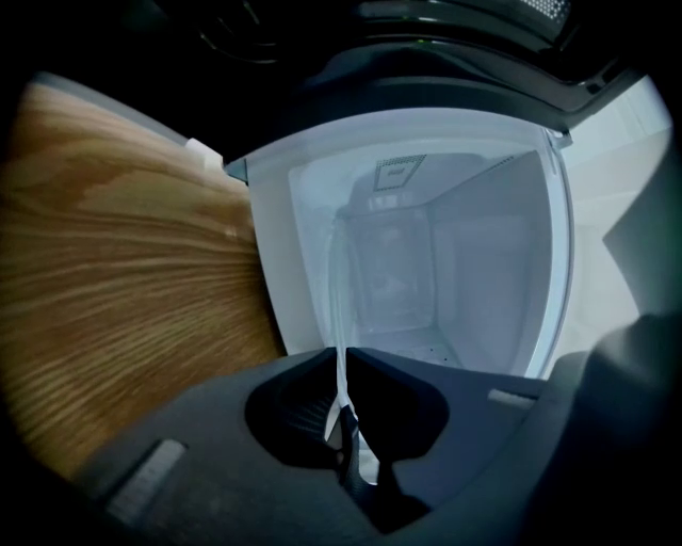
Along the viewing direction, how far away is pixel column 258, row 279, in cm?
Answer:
10.1cm.
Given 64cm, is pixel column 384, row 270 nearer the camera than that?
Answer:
Yep.
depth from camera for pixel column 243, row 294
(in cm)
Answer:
8.6cm.
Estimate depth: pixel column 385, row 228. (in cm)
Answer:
30.7cm.
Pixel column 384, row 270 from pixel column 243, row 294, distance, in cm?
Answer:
27.9cm.
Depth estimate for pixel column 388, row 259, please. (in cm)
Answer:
31.9cm.
